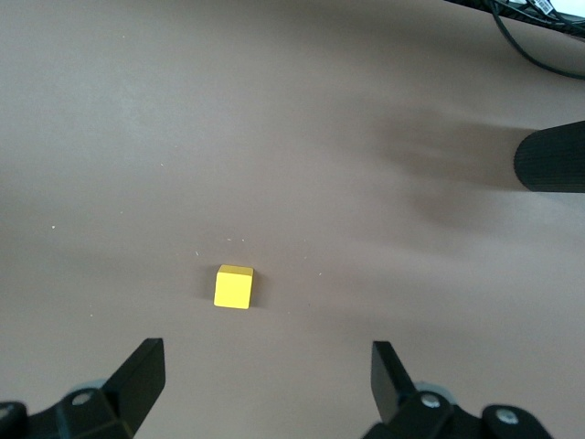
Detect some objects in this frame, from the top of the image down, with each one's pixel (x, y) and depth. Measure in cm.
1. black cylinder: [550, 159]; 46.1 cm
2. yellow cube: [233, 283]; 49.6 cm

